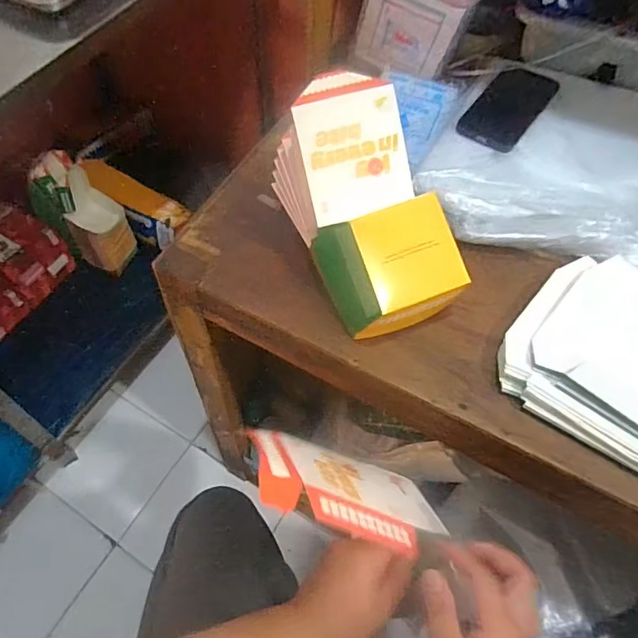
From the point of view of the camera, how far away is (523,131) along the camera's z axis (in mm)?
636

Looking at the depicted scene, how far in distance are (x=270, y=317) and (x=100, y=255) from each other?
0.867 meters

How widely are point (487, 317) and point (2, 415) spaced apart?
1056 mm

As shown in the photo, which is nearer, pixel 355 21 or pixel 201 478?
pixel 355 21

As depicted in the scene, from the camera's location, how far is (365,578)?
379mm

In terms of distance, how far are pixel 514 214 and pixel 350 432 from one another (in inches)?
17.56

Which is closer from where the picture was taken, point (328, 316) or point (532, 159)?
point (328, 316)

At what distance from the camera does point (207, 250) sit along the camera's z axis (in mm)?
540

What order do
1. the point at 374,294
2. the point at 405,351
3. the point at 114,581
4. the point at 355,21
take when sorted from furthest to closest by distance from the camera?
the point at 114,581 > the point at 355,21 > the point at 405,351 > the point at 374,294

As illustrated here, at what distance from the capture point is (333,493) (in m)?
0.382

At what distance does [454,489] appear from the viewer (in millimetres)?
818

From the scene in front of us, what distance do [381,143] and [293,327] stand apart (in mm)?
191

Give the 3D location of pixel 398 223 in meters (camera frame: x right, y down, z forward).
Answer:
(0.065, -0.081, 0.441)

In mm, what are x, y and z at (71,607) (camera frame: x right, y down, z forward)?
(-540, 630, 966)

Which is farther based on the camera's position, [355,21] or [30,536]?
[30,536]

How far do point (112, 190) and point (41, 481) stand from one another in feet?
2.349

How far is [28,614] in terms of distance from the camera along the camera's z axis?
0.944 metres

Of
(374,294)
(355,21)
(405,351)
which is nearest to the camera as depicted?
(374,294)

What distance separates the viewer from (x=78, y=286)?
3.996ft

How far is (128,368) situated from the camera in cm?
120.2

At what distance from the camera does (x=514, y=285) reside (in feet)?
1.751

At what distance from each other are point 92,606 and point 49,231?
86.5 centimetres

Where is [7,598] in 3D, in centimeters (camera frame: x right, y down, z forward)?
(-67.9, 61.1, 94.6)
